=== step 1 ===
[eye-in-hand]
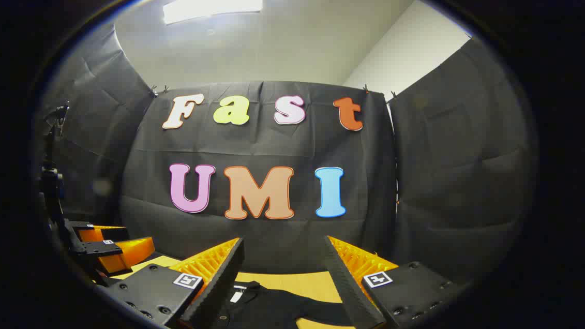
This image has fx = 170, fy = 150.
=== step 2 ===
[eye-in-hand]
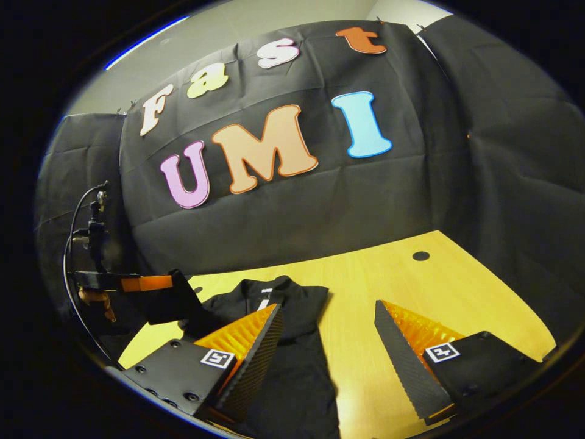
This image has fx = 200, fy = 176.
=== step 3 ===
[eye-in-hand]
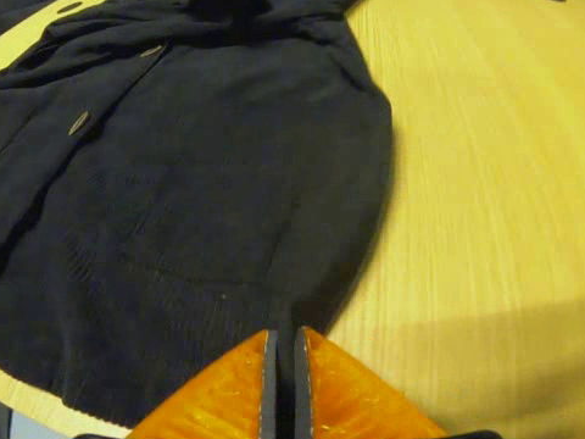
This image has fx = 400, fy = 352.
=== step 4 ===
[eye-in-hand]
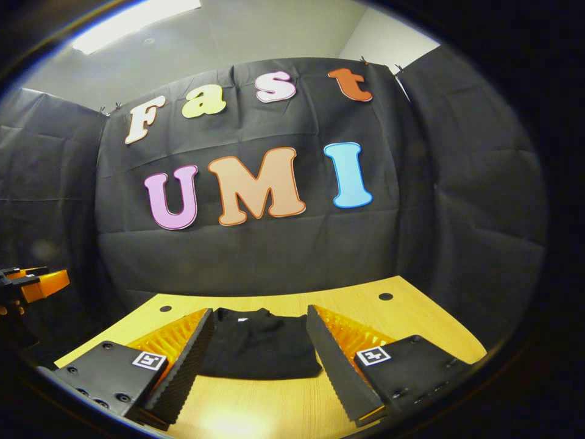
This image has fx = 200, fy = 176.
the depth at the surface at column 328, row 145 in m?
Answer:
0.785 metres.
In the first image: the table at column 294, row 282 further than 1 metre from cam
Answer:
No.
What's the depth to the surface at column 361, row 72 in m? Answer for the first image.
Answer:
1.896 metres.
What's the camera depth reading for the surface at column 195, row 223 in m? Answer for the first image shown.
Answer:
0.718 metres.
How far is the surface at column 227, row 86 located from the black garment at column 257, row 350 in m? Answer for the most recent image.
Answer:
1.217 metres.
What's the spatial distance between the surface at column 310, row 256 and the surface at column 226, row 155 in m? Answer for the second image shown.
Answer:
0.576 metres.
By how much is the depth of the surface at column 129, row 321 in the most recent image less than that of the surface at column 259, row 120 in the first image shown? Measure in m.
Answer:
0.486 metres.
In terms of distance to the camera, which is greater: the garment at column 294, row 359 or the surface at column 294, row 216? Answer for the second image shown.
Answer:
The surface at column 294, row 216.
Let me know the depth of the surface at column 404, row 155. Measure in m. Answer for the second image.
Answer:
0.611 metres.
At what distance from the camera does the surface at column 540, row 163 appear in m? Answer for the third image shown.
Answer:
0.220 metres.
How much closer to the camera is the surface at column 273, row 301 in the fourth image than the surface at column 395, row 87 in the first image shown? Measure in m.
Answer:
0.560 metres.
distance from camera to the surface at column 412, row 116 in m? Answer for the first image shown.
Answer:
0.937 metres.
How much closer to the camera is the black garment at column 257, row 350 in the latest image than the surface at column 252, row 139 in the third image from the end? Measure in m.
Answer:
0.300 metres.
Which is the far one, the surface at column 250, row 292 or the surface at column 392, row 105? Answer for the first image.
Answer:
The surface at column 392, row 105.
